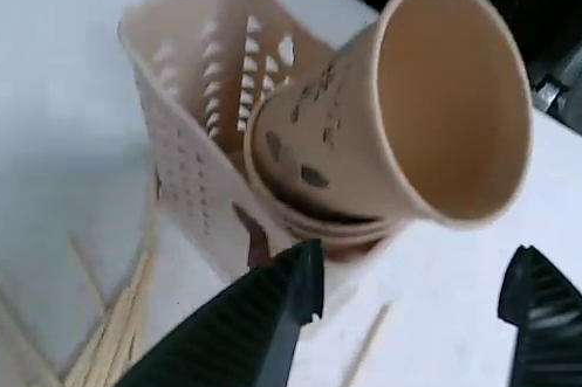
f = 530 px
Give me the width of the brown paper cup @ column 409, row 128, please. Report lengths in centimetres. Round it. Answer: The estimated width of the brown paper cup @ column 409, row 128 is 9 cm.
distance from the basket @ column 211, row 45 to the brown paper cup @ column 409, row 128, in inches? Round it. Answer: The segment joining the basket @ column 211, row 45 and the brown paper cup @ column 409, row 128 has a length of 5 in.
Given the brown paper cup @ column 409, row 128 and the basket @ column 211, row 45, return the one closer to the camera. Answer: Of the basket @ column 211, row 45 and the brown paper cup @ column 409, row 128, the one nearer the lens is the brown paper cup.
